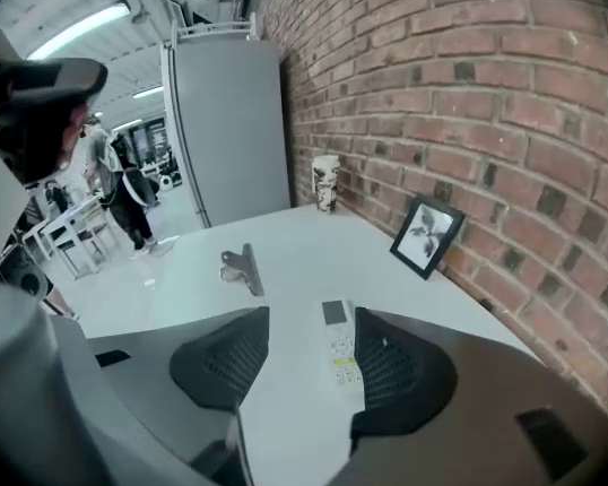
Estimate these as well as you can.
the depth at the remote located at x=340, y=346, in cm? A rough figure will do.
21 centimeters

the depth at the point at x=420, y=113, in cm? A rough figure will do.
24 centimeters

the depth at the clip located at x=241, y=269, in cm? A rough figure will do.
34 centimeters

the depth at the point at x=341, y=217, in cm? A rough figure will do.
54 centimeters

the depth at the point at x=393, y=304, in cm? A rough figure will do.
28 centimeters

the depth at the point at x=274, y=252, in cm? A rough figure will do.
42 centimeters

